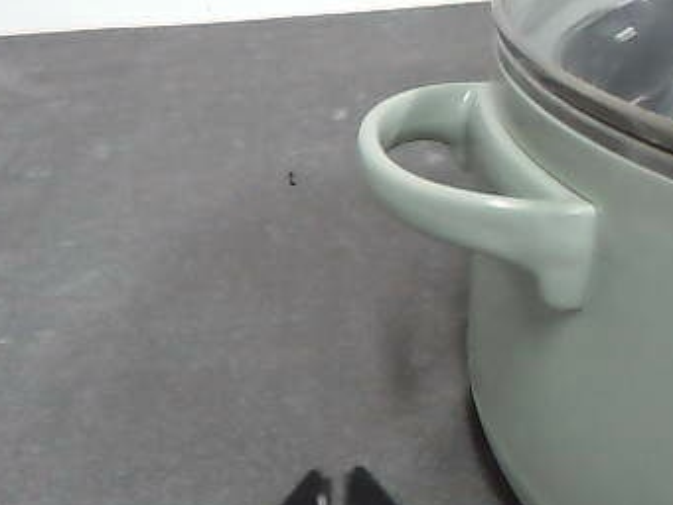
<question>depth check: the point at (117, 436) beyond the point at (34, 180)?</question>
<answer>no</answer>
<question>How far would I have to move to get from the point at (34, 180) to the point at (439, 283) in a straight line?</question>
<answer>roughly 24.9 centimetres</answer>
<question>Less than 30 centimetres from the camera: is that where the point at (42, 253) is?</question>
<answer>no</answer>
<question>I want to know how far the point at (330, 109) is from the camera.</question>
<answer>roughly 56.4 centimetres</answer>
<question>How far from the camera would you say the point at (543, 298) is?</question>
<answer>roughly 18.9 centimetres</answer>
